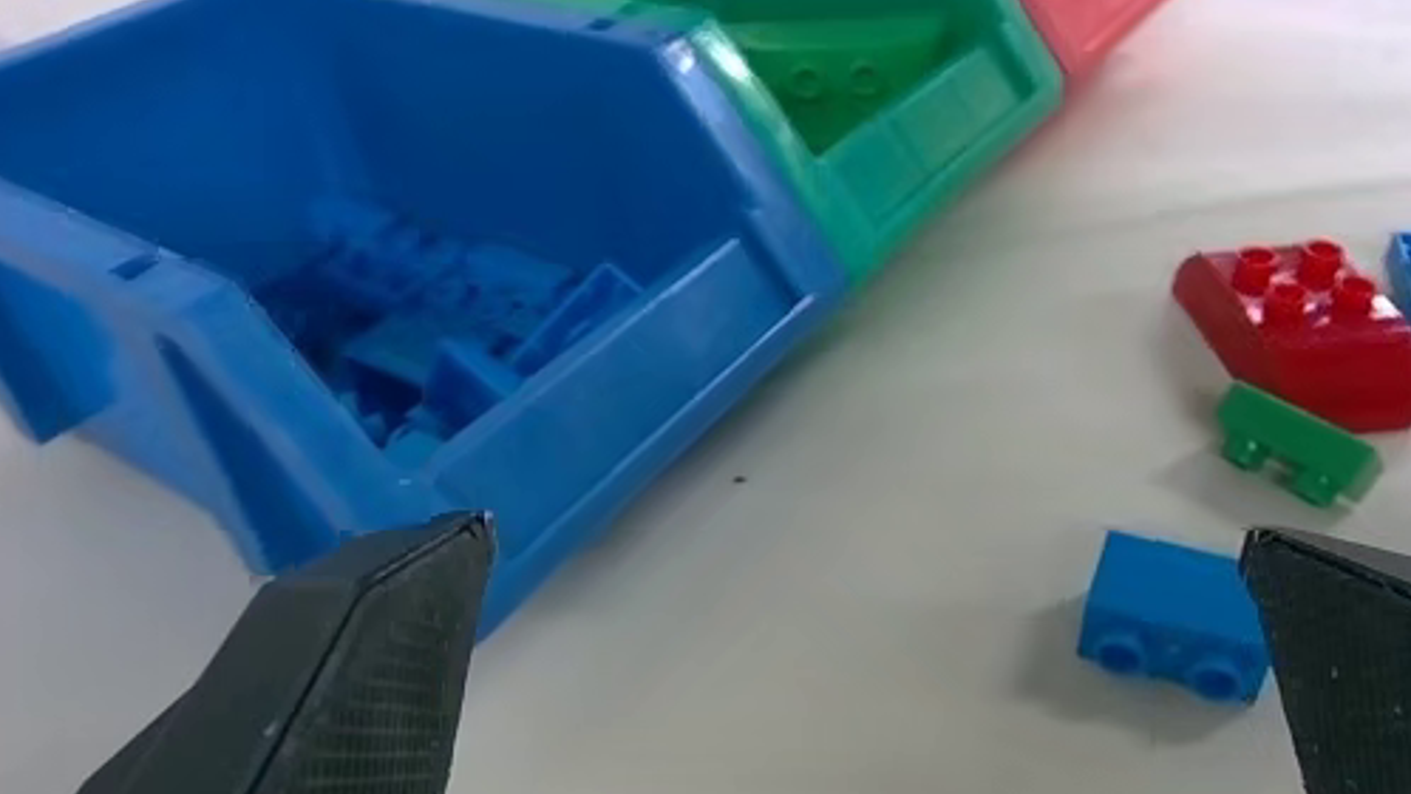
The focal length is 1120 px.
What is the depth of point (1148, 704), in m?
0.197
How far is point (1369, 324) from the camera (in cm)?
24.9
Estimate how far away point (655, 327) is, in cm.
21.9
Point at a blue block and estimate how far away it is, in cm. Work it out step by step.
Pixel: (1168, 611)
Edges: (1166, 679), (1198, 550)
Apparent size = sqrt((1198 - 1166)^2 + (679 - 550)^2) = 133 px
Real size ≈ 2.4 cm
Depth = focal length * real size / apparent size = 1120 * 2.4 / 133 = 20.2 cm
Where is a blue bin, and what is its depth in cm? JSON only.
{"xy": [369, 250], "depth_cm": 29.4}
